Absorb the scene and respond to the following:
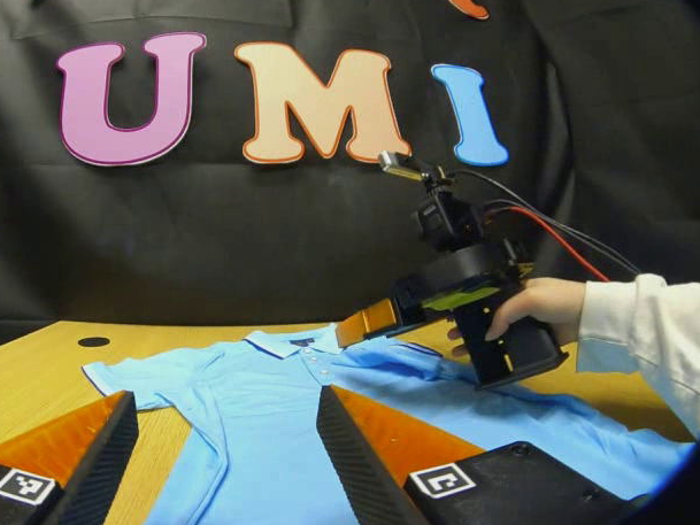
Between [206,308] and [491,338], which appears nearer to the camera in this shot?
[491,338]

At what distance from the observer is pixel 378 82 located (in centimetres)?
70.8

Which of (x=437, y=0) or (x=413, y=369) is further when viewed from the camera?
(x=437, y=0)

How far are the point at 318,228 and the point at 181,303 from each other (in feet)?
1.007

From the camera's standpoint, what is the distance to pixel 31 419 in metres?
0.208

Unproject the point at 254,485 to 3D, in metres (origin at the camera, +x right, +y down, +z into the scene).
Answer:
(-0.047, 0.168, 0.196)

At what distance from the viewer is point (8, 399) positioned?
0.738ft

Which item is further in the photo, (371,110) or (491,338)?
(371,110)

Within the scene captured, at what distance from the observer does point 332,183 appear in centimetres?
68.2

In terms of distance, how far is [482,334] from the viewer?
309 millimetres

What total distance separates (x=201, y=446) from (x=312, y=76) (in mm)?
730

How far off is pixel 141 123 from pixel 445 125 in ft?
2.089

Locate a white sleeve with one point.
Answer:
(672, 349)

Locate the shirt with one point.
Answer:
(271, 462)

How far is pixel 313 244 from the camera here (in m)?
0.684

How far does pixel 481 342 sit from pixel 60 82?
862 millimetres

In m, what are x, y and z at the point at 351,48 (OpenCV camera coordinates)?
(0.044, -0.525, 0.693)

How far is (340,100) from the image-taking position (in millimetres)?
679

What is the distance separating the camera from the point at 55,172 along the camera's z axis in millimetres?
504
